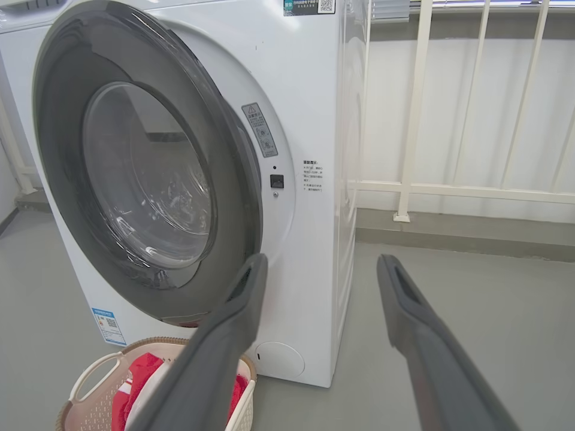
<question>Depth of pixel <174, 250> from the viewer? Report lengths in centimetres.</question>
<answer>57.1 cm</answer>
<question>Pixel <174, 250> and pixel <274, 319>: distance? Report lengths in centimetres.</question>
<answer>23.0 cm</answer>
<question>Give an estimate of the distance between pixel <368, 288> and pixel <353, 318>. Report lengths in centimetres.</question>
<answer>16.6 cm</answer>
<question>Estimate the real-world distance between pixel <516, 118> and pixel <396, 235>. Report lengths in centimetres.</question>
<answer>66.2 cm</answer>
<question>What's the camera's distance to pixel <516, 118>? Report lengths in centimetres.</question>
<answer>111.8 cm</answer>
